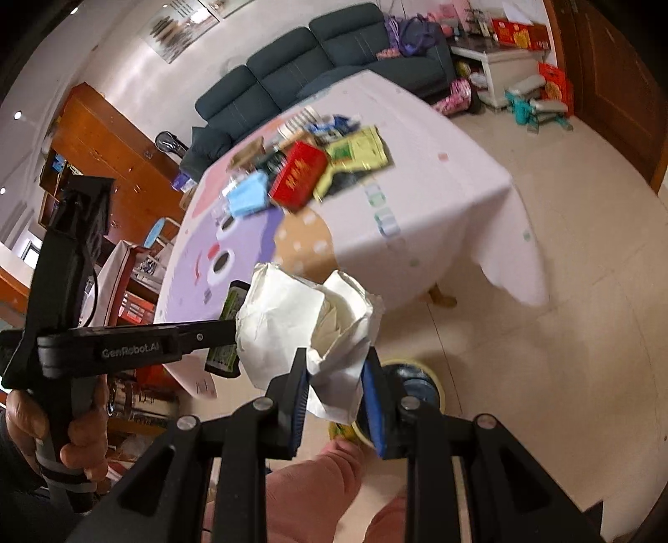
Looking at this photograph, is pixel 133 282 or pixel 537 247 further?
pixel 133 282

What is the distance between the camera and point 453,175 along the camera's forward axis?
0.807 feet

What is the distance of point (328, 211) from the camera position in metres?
0.314

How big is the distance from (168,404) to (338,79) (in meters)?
2.233

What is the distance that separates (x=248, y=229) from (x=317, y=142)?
0.619ft

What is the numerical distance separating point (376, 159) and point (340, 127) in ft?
0.426

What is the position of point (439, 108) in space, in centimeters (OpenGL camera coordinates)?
(62.4, 108.0, -117.4)

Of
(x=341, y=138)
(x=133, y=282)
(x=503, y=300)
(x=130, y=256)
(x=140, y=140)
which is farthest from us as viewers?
(x=140, y=140)

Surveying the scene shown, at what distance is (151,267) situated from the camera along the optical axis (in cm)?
230.3

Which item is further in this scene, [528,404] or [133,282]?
[133,282]

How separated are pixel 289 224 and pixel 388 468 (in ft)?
2.625

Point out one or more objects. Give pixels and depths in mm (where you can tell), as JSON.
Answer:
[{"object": "round yellow-rimmed bin", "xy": [411, 380]}, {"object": "dark sofa", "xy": [317, 67], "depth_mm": 1417}, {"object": "crumpled white paper wad", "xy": [309, 321], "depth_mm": 110}]

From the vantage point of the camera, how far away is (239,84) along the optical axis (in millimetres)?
1461

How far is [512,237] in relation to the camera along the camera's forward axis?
0.803ft

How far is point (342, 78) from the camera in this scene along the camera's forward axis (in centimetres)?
113.3

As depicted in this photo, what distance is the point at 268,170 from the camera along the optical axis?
39.4 centimetres

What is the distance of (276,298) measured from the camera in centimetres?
11.6

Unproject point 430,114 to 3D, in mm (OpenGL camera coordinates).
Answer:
(151, 274, -318)
